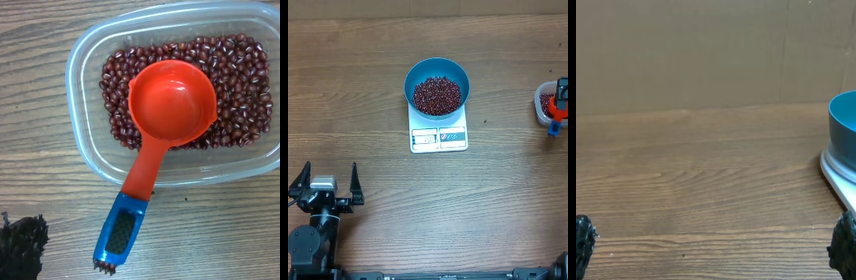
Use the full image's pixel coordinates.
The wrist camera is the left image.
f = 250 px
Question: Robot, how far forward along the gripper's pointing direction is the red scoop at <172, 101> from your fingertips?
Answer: ~11.3 centimetres

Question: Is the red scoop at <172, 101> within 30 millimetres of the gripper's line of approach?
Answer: yes

